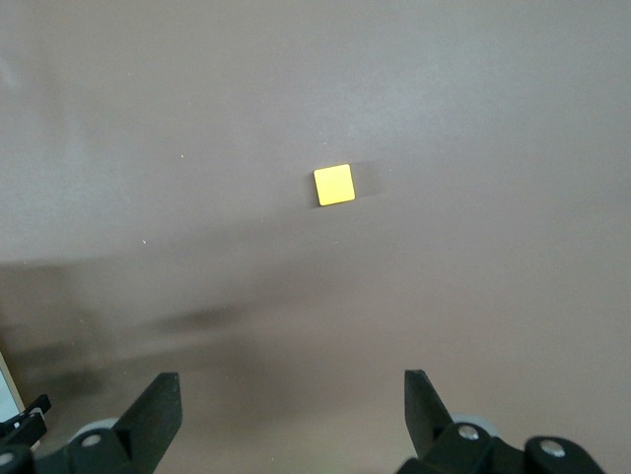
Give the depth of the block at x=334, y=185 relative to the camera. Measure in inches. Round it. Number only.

21

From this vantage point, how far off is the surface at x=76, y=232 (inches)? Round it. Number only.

24

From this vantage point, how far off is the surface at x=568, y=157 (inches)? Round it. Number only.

22

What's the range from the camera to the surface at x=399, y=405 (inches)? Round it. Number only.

25

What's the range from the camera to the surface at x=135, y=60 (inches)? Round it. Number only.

22

